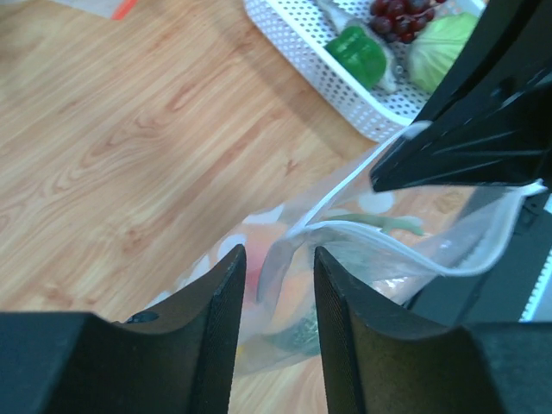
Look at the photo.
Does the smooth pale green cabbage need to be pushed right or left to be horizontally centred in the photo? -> Left.
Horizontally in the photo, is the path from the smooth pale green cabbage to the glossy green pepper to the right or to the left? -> Left.
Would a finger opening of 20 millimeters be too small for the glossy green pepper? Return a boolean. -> True
